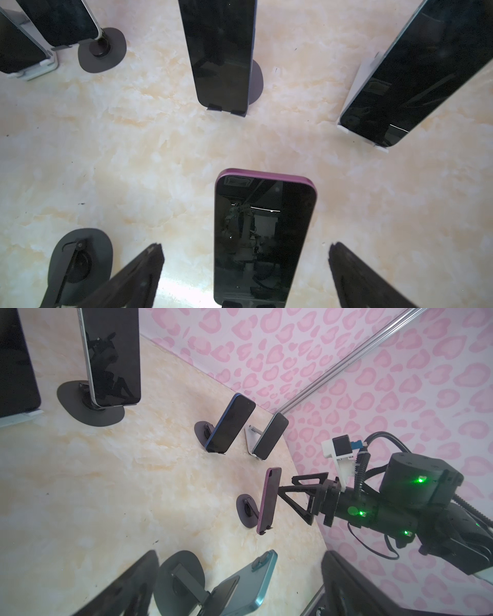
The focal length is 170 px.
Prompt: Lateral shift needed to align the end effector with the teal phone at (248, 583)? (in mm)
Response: Right 11 millimetres

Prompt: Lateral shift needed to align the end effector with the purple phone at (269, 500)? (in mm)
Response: Right 71 millimetres

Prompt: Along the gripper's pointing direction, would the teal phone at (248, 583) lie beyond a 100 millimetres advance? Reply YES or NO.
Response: NO

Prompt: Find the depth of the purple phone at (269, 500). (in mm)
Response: 396 millimetres

